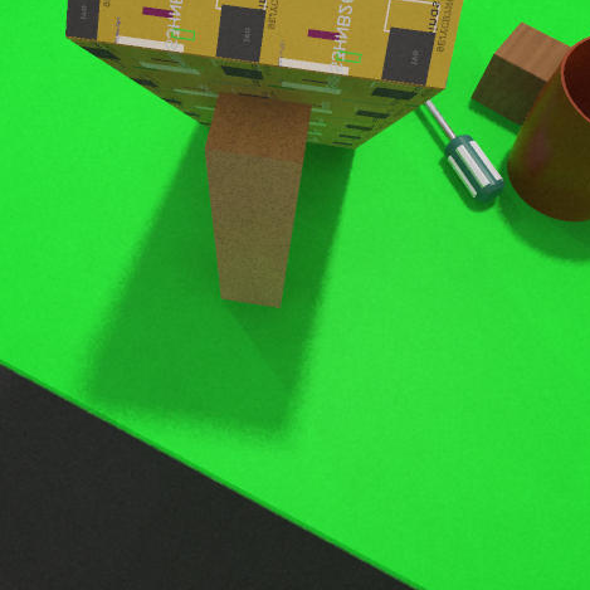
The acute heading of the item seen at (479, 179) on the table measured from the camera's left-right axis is 66°.
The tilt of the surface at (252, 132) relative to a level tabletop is 0°.
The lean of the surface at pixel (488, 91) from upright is 0°.
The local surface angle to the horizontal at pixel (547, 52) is 0°.
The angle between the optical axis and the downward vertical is 24°.
